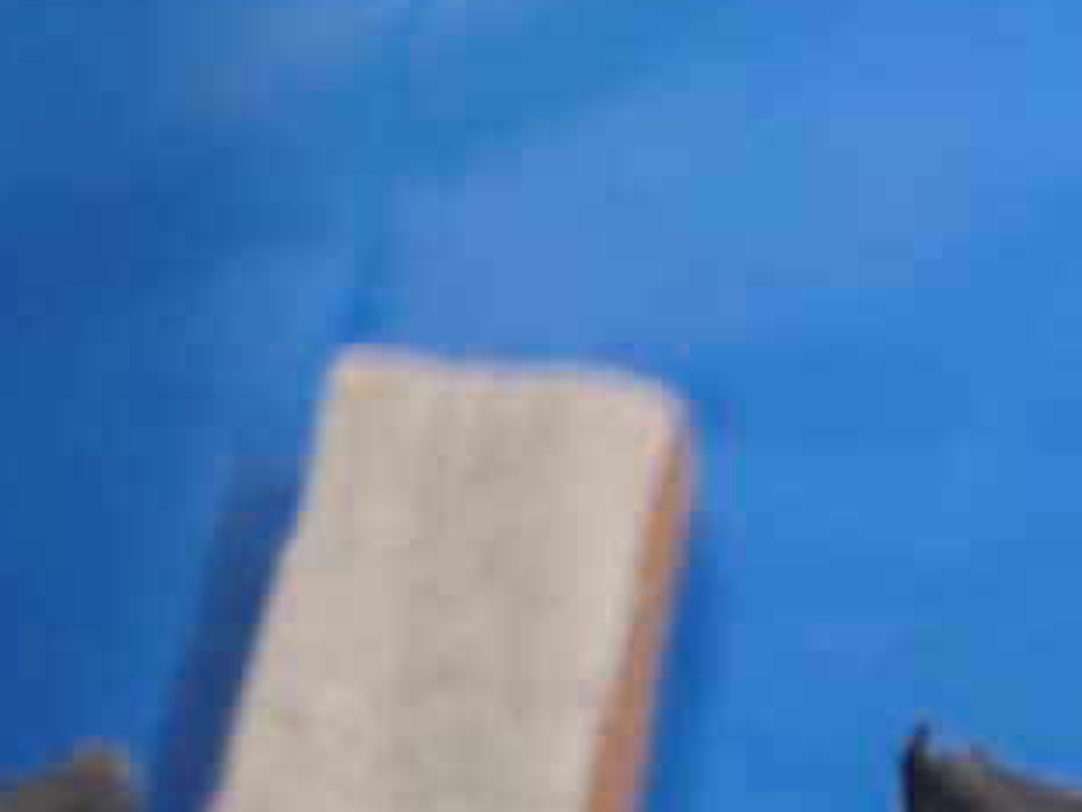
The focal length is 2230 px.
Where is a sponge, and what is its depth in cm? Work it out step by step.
Location: (435, 754)
Edge pixels: (246, 672), (650, 740)
Size in the image = √((650 - 246)² + (740 - 672)²) = 410 px
True size ≈ 6.1 cm
Depth = focal length · true size / size in the image = 2230 · 6.1 / 410 = 33.2 cm
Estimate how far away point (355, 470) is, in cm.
34.0
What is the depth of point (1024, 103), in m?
0.387
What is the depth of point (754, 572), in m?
0.352
